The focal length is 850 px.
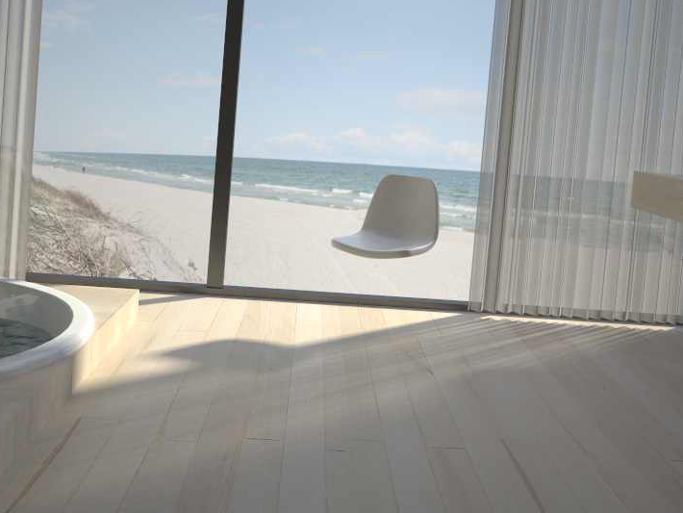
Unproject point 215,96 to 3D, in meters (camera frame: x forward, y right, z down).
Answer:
(14.01, -2.09, -2.64)

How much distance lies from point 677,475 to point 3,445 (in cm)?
178

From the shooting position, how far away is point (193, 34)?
1375cm

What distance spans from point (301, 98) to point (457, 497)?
1244 centimetres

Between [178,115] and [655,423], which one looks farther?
[178,115]

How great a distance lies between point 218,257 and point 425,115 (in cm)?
1043

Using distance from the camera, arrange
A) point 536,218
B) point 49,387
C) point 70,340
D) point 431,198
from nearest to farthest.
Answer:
point 49,387 → point 70,340 → point 431,198 → point 536,218

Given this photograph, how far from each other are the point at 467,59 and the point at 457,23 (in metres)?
0.62

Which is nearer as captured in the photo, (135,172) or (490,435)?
(490,435)

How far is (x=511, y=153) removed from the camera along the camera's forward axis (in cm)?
408

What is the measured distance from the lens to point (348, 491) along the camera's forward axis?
86.2 inches

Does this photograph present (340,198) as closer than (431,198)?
No

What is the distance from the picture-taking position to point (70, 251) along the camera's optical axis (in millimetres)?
13805

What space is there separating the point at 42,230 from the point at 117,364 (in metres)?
11.2

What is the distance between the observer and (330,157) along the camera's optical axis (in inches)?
565

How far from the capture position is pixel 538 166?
408 cm

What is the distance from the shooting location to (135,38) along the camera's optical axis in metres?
13.5

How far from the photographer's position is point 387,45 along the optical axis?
14011 mm

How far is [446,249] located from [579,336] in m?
10.6

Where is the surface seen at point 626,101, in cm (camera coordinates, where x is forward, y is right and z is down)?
(403, 139, -75)

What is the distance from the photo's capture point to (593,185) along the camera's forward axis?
4.08 m

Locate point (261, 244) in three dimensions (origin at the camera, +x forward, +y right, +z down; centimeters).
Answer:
(1454, -135, -21)

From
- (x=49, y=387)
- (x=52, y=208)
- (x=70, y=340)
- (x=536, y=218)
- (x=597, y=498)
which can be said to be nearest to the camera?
(x=597, y=498)
